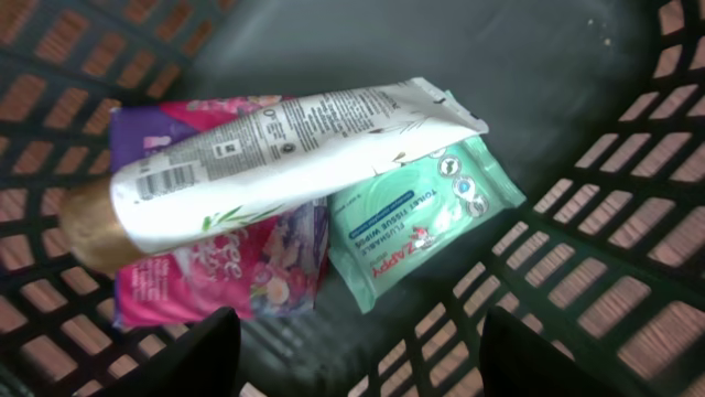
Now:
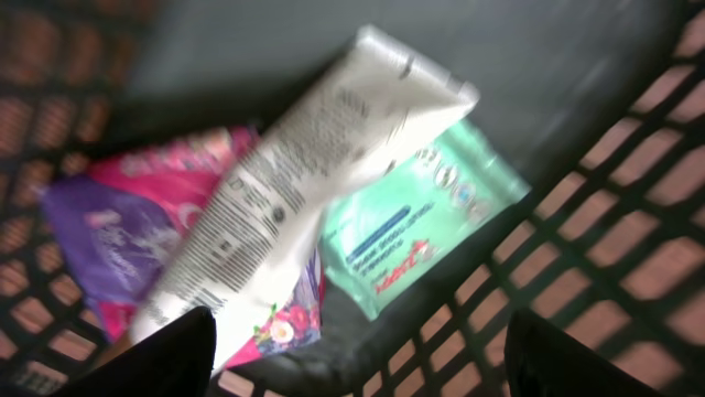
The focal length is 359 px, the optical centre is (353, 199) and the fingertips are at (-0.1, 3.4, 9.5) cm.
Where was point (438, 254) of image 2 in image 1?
[437, 245]
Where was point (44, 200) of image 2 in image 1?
[114, 117]
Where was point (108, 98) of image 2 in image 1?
[183, 63]
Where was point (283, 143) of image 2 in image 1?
[322, 105]
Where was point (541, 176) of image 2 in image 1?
[533, 188]
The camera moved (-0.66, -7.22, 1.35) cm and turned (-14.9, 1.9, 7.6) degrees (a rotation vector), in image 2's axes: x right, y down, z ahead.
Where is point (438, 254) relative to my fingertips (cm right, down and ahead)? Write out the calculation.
Same point in image 1: (437, 245)
Lens distortion: small
With the camera's turn undone = (437, 245) rotated by (14.9, -1.9, -7.6) degrees = (424, 141)
Shift in y = 141 - 254 = -113 px
Pixels from centre = 141 - 199 = -58 px
Depth = (focal length * move down - pixels from centre * move ahead) / shift = (359 * (-7.22) - (-58) * 1.35) / (-113) = (-2591.98 - (-78.3)) / (-113) = -2513.68 / (-113) = 22.2 cm
Right of the camera = (x - centre x) * depth / focal length = (438 - 353) * 22.2 / 359 = 5.3 cm
Down from the camera = (y - centre y) * depth / focal length = (254 - 199) * 22.2 / 359 = 3.4 cm
From the fingertips = (right, down, depth) - fingertips = (5.3, 3.4, 22.2) - (-0.1, 3.4, 9.5) = (5.4, 0.0, 12.7) cm
If I closed now, would that point be between the fingertips? no
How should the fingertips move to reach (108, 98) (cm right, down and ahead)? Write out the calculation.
Same point in image 1: (183, 63)
Lens distortion: small
With the camera's turn undone = (183, 63) rotated by (14.9, -1.9, -7.6) degrees = (117, -32)
Shift in y = -32 - 98 = -130 px
Pixels from centre = -32 - 199 = -231 px
Depth = (focal length * move down - pixels from centre * move ahead) / shift = (359 * (-7.22) - (-231) * 1.35) / (-130) = (-2591.98 - (-311.85)) / (-130) = -2280.13 / (-130) = 17.5 cm
Right of the camera: about -12.1 cm
Down from the camera: about -5.0 cm
From the fingertips = (right, down, depth) - fingertips = (-12.1, -5.0, 17.5) - (-0.1, 3.4, 9.5) = (-12.0, -8.4, 8.0) cm
If I closed now, would that point be between the fingertips? no
